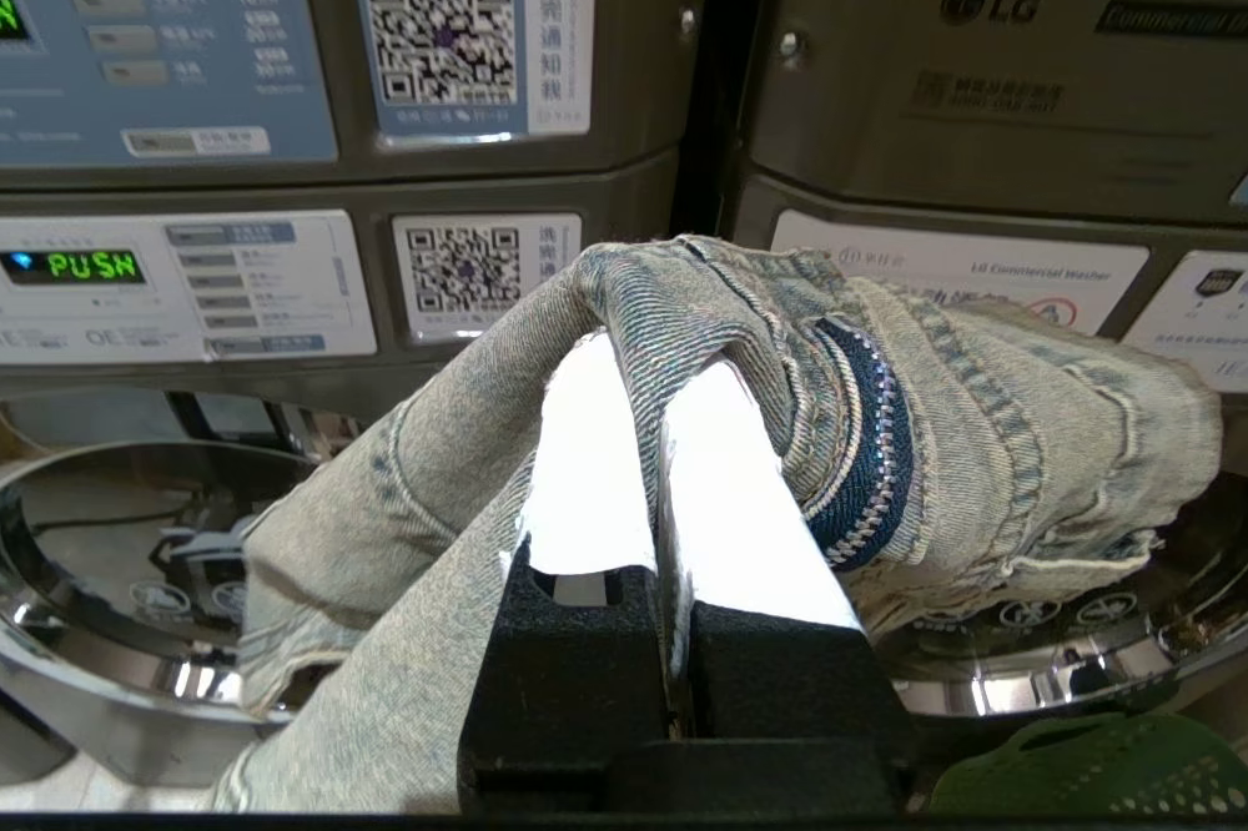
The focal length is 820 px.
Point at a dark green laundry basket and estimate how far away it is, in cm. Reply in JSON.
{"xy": [1106, 782], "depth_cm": 106.4}
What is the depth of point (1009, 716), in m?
0.85
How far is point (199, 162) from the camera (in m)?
0.38
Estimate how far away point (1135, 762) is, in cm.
101.8
